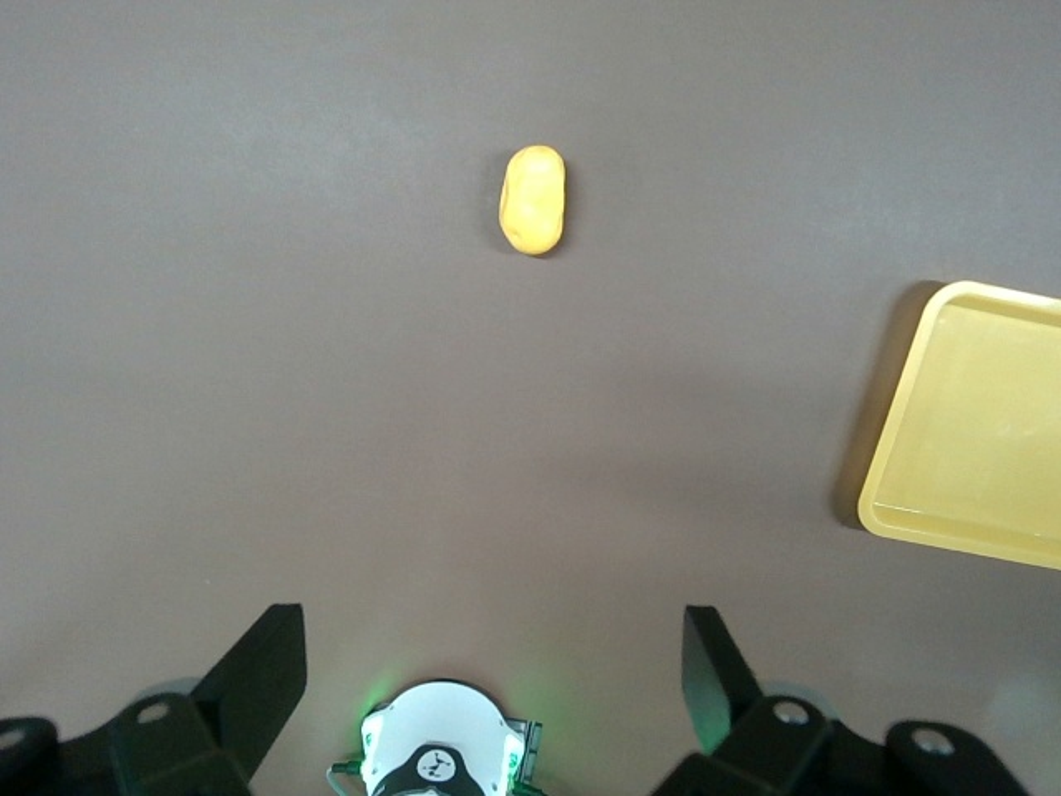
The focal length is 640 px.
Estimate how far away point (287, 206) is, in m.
0.612
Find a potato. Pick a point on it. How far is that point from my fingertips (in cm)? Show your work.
Where the fingertips would meet: pixel (495, 648), depth ≈ 16.4 cm
Potato: pixel (534, 201), depth ≈ 55.2 cm
Ahead = object depth - fingertip depth = 55.2 - 16.4 = 38.8 cm
Right of the fingertips ≈ 1.0 cm
Down from the fingertips ≈ -23.7 cm
Straight-line distance = √(ahead² + right² + down²) = √(38.8² + 1.0² + (-23.7)²) = 45.5 cm
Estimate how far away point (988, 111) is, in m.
0.580
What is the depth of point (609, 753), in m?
0.736
